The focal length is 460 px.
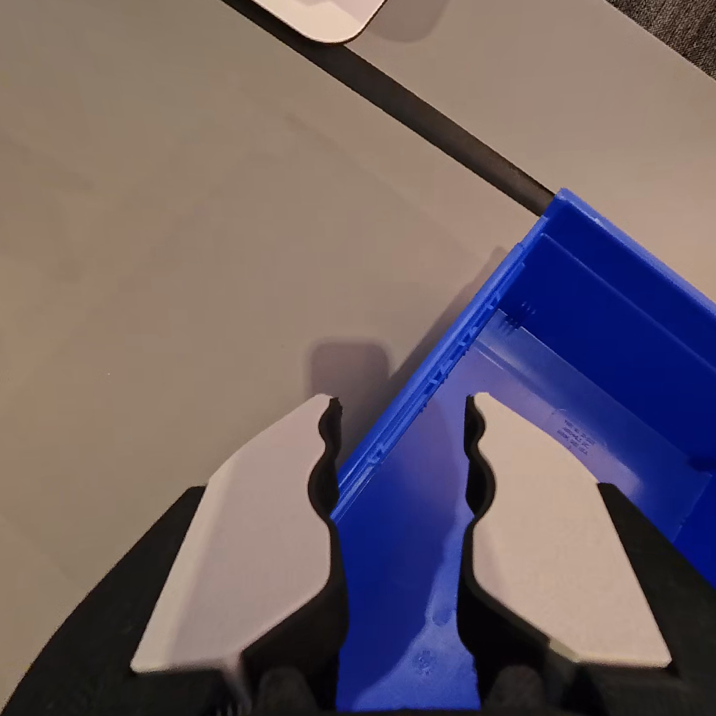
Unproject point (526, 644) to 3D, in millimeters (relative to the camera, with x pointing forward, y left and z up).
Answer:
(58, -24, -41)

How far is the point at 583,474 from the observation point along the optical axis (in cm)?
9.0

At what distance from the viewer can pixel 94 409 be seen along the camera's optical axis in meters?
0.282

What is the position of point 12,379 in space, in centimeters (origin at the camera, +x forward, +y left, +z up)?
(28.5, 19.2, -1.7)

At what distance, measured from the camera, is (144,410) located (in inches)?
11.11

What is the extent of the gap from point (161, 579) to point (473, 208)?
0.304 metres

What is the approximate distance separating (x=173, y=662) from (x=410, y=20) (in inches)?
16.01

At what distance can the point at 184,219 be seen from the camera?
314 millimetres

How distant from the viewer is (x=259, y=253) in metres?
0.310

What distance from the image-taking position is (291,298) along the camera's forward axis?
0.303 m

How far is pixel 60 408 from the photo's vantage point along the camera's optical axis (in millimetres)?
281

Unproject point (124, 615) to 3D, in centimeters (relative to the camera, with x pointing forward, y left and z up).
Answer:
(6.7, 3.4, -3.9)

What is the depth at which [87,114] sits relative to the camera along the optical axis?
0.329 metres

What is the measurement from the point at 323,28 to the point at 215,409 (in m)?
0.262

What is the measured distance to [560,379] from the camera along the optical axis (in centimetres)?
28.9
